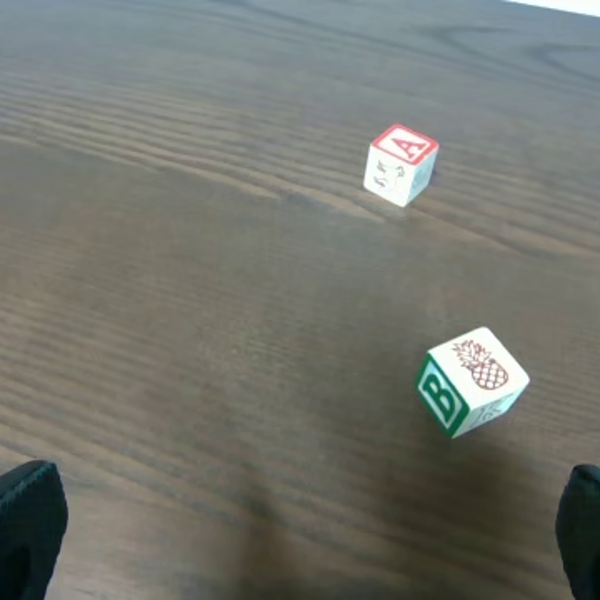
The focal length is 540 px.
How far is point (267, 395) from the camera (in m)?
0.235
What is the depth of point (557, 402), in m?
0.242
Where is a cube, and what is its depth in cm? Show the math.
Location: (472, 375)
Opposite edges: (425, 402), (513, 358)
Apparent span = √((513 - 425)² + (402 - 358)²) = 98 px
Real span ≈ 4.1 cm
Distance from the camera = focal length · real span / apparent span = 540 · 4.1 / 98 = 22.6 cm
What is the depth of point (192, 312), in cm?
26.0
